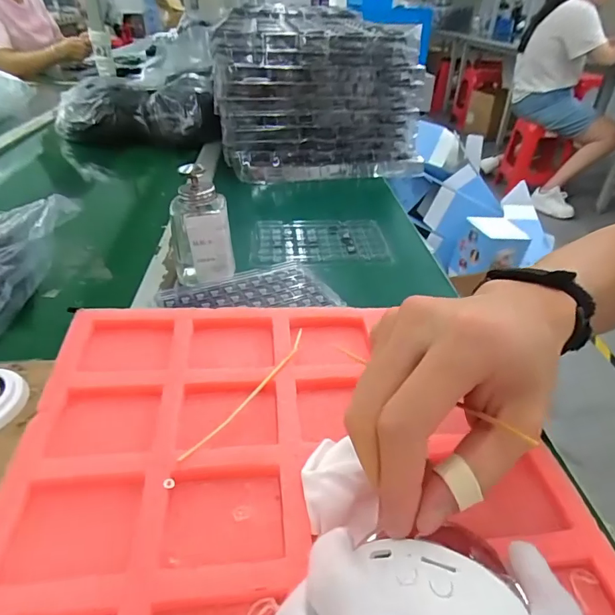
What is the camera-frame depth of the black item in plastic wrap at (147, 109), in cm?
98.1
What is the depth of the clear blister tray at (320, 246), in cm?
57.8
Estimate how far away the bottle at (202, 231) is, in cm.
46.7
